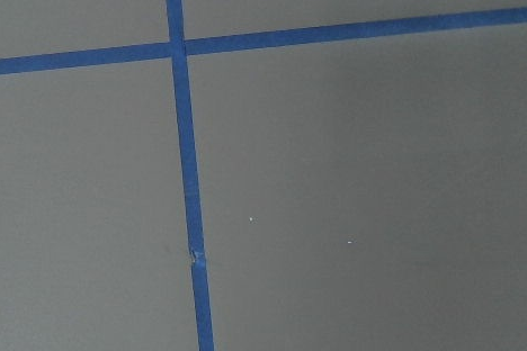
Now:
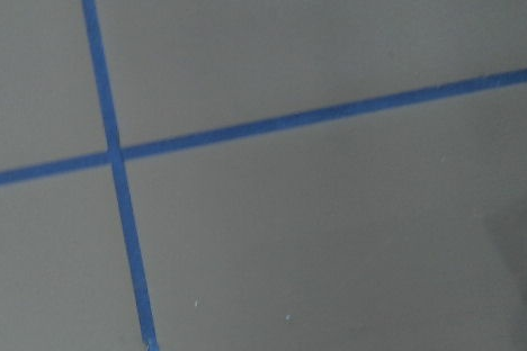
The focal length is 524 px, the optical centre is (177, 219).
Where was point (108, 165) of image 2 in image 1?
[168, 58]
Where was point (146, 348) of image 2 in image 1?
[193, 261]
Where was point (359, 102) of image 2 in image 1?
[453, 13]
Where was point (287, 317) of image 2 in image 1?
[347, 242]
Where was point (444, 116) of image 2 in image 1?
out of view
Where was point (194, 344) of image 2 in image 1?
[243, 262]
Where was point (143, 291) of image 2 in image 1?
[195, 201]
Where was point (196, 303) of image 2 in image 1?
[250, 218]
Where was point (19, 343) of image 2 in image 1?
[56, 244]
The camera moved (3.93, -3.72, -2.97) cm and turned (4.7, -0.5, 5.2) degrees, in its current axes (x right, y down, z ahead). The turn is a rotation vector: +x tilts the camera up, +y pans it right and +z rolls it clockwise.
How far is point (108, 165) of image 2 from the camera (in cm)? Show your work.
Match in image 1: (168, 58)
Lens distortion: small
With the camera's turn undone = (168, 58) rotated by (-4.7, 0.5, -5.2) degrees = (160, 105)
Parallax in y = 105 − 165 = -60 px
Pixels from centre = 105 − 219 = -114 px
Depth = (focal length × move down − pixels from centre × move ahead) ÷ parallax = (524 × (-3.72) − (-114) × (-2.97)) ÷ (-60) = (-1949.28 − 338.58) ÷ (-60) = -2287.86 ÷ (-60) = 38.1 cm
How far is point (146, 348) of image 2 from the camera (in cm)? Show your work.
Match in image 1: (193, 261)
Lens distortion: small
With the camera's turn undone = (193, 261) rotated by (-4.7, 0.5, -5.2) degrees = (203, 303)
Parallax in x = 203 − 146 = 57 px
Pixels from centre = 203 − 177 = 26 px
Depth = (focal length × move right − pixels from centre × move ahead) ÷ parallax = (524 × 3.93 − 26 × (-2.97)) ÷ 57 = (2059.32 − (-77.22)) ÷ 57 = 2136.54 ÷ 57 = 37.5 cm
